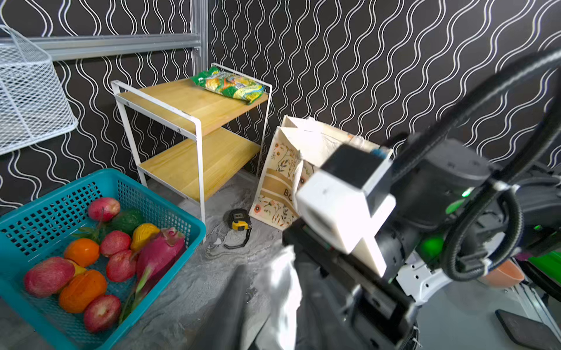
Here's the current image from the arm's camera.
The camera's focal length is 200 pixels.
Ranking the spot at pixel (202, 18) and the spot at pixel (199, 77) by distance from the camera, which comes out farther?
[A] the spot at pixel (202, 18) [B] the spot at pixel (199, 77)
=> A
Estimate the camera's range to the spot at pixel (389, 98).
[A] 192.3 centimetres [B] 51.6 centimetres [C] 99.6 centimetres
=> B
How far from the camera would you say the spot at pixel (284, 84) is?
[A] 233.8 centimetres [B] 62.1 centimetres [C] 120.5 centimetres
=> B
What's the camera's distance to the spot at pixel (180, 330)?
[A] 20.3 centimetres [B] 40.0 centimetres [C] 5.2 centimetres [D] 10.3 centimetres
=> B
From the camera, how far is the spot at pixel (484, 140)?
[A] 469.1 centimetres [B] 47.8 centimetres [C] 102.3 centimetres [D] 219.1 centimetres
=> B
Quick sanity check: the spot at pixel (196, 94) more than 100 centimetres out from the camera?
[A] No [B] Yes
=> A
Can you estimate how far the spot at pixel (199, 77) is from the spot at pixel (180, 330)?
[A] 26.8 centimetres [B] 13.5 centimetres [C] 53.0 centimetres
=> C
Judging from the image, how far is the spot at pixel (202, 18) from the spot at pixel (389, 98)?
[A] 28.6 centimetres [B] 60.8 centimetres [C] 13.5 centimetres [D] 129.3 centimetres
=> B
